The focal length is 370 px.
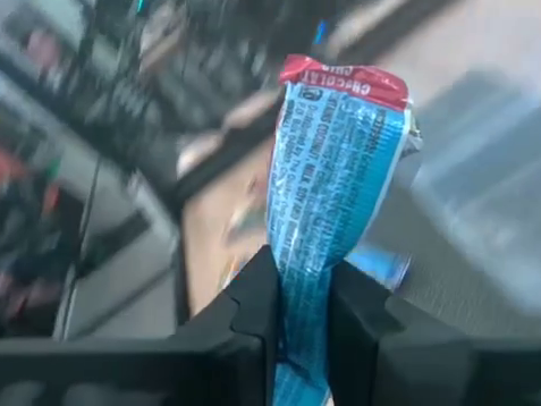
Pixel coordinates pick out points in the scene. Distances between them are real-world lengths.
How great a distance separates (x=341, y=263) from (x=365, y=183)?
22 mm

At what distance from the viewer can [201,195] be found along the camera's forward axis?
74.2 centimetres

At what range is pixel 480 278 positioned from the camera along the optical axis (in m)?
0.346

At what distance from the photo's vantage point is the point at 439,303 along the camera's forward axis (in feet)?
1.162

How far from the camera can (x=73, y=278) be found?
759 millimetres

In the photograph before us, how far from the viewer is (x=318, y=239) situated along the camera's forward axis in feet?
0.274

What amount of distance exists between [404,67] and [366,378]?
0.649 meters

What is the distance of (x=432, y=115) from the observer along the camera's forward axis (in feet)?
1.690

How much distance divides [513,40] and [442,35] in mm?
124

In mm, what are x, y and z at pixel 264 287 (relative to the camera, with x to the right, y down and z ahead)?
(-1, 18, 78)

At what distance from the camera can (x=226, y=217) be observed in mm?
650

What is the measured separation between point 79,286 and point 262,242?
1.554 feet

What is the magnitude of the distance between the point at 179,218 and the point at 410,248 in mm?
471

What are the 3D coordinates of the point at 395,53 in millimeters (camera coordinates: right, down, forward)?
(224, -268, 665)

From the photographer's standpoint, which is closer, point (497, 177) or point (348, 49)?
point (497, 177)

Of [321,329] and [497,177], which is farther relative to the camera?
[497,177]

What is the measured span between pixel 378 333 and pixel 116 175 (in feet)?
2.138

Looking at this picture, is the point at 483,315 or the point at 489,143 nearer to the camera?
the point at 483,315

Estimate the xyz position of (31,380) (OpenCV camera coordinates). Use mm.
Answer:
(-24, 18, 36)

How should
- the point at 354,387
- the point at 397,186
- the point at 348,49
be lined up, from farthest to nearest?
the point at 348,49
the point at 397,186
the point at 354,387

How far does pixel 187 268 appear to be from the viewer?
0.622 meters

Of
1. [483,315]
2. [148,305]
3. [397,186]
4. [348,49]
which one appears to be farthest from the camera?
[348,49]

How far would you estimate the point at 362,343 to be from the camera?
0.224ft
